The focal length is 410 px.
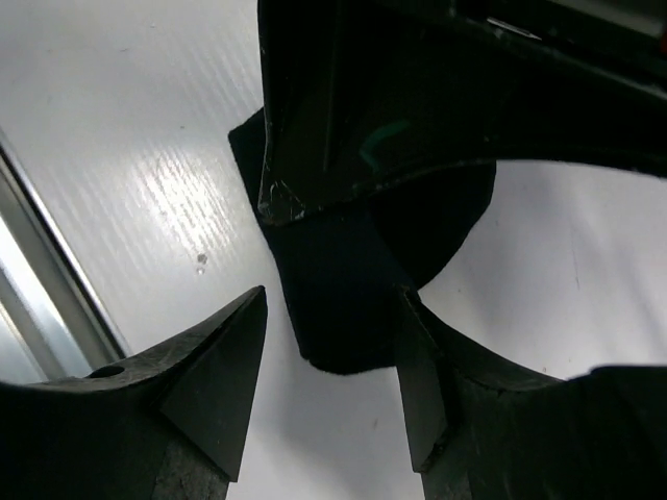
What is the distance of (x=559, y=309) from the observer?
0.186 meters

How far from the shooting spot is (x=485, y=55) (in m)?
0.079

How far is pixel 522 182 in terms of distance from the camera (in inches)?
7.15

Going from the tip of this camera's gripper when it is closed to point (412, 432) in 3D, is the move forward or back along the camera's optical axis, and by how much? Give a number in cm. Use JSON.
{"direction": "back", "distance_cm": 4.3}

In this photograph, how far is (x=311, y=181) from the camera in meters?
0.128

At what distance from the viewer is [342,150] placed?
0.116m

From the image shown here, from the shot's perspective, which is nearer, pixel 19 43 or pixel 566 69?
pixel 566 69

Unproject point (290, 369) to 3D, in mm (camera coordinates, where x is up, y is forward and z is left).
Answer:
(-53, 177, 22)

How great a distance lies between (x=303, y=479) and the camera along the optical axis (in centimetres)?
18.1

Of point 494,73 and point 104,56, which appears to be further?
point 104,56

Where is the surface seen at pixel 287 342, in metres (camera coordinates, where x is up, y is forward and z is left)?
(-0.041, 0.177, 0.024)

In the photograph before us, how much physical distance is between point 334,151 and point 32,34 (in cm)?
14.1

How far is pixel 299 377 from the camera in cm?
17.8

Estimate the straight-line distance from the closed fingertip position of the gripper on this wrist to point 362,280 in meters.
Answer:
0.026

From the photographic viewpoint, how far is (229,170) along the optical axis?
0.561ft

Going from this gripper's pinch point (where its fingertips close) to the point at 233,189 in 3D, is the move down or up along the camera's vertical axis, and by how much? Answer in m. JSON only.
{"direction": "up", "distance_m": 0.043}

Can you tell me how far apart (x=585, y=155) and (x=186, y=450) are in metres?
0.092

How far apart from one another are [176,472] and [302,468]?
0.121 metres

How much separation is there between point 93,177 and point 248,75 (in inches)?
3.01

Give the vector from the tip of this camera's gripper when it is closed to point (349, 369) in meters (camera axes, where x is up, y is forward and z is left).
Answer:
(-0.034, 0.029, -0.009)

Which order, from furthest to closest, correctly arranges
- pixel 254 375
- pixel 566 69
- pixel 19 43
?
pixel 19 43, pixel 254 375, pixel 566 69

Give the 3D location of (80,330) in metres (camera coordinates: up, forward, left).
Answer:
(-0.035, 0.169, 0.109)

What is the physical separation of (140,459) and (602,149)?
0.305 ft

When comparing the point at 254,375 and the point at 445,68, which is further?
the point at 254,375

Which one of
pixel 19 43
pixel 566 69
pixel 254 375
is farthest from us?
pixel 19 43

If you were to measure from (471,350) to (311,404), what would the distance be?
10.9cm

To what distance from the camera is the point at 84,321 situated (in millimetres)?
170
